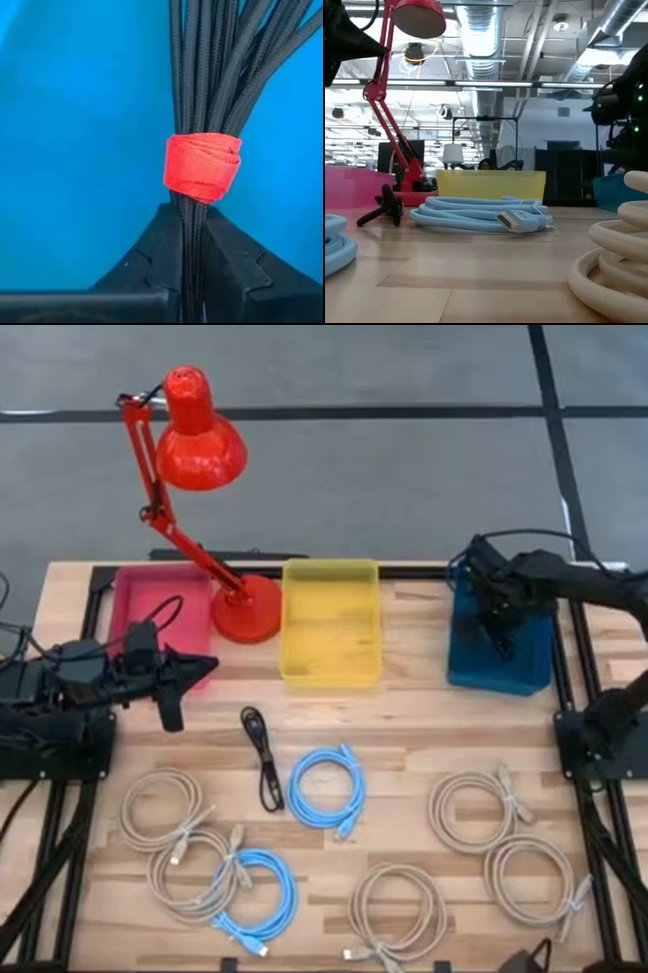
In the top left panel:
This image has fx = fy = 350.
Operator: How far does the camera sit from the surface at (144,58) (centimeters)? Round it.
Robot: 12cm.
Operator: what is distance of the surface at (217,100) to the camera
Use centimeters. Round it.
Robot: 9cm.
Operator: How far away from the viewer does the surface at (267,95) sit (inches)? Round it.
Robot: 5in.
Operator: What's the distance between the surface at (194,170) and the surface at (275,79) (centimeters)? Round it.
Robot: 6cm.
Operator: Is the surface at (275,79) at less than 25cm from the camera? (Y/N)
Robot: Y.
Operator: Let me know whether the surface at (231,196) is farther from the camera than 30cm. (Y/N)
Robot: N.
